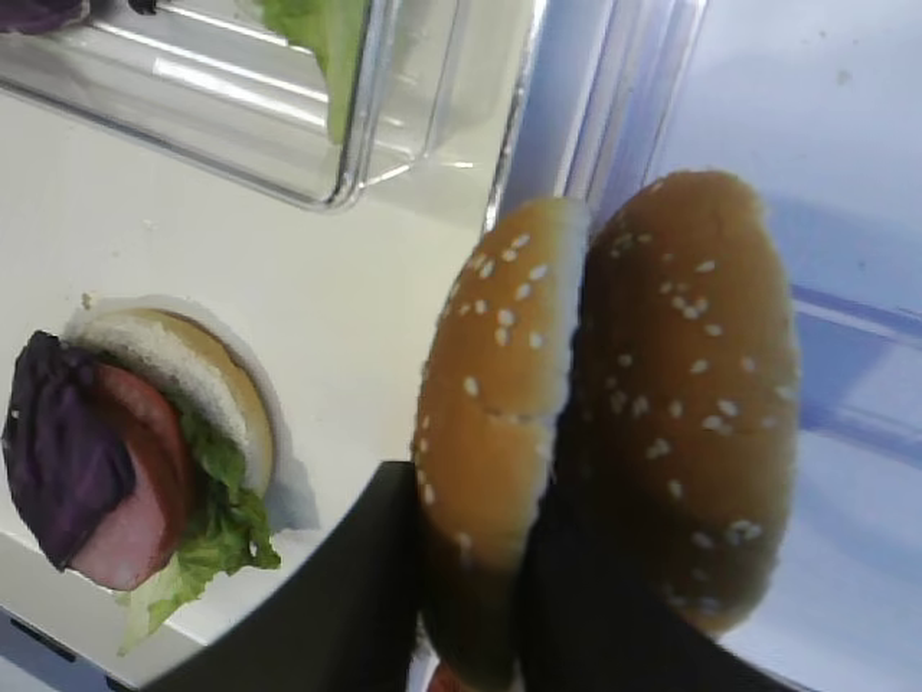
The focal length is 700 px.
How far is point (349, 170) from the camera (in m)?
0.20
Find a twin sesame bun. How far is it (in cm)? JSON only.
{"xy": [494, 392], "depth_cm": 9.1}
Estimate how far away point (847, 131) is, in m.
0.16
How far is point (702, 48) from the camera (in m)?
0.17
